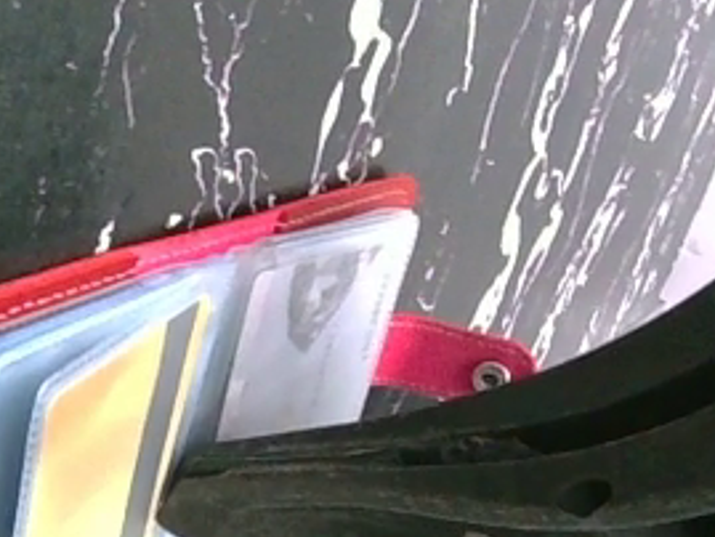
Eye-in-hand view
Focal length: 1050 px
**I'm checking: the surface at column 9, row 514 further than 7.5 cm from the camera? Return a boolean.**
true

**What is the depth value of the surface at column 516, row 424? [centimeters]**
About 19.6 cm from the camera.

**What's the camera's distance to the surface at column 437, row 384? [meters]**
Its depth is about 0.270 m.

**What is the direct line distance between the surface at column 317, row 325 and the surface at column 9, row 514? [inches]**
Close to 3.6 in.

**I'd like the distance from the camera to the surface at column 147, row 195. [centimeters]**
16.9 cm or so.

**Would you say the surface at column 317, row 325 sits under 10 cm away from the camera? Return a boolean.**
false

